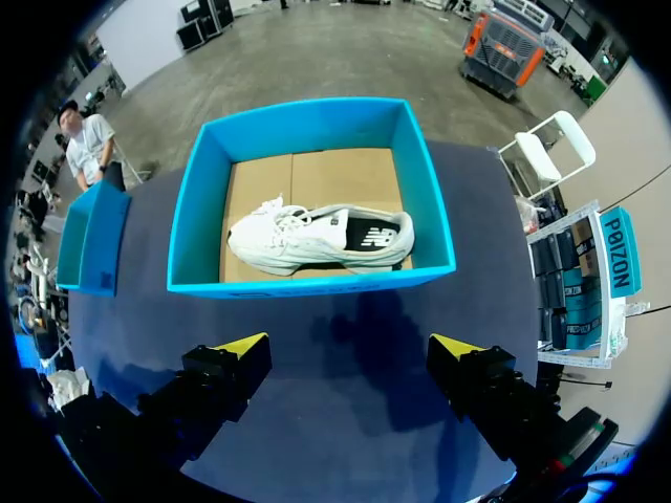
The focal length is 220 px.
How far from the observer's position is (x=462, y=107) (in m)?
1.573

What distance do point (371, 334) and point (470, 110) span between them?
2299 millimetres

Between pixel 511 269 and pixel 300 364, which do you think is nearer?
pixel 300 364

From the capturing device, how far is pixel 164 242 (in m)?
0.375

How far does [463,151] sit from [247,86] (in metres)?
2.278

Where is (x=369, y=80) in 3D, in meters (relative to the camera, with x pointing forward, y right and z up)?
(1.594, 0.185, 1.690)

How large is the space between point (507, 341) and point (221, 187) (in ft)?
2.191

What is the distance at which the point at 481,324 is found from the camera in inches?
14.15

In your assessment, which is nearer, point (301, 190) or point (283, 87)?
point (301, 190)

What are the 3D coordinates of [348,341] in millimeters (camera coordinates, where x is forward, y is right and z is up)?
(349, -3, -138)

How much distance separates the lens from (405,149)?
34.6 cm

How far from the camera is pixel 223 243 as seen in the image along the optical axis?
373mm

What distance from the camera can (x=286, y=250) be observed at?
290mm

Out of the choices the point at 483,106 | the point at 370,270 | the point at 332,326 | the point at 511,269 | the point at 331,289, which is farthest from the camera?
the point at 483,106

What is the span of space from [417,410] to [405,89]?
2.275 meters

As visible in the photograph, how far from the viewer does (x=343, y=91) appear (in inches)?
60.09

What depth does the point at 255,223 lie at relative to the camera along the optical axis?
1.010ft

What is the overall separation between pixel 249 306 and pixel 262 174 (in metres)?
0.264

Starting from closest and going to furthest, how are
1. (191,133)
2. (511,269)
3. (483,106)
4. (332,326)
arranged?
(332,326), (511,269), (191,133), (483,106)

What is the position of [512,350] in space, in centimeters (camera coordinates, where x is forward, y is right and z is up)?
(34.6, 34.5, -19.8)

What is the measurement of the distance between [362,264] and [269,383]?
0.264m

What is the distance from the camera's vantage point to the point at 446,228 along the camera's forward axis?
251 mm

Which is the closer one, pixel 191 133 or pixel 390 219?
pixel 390 219
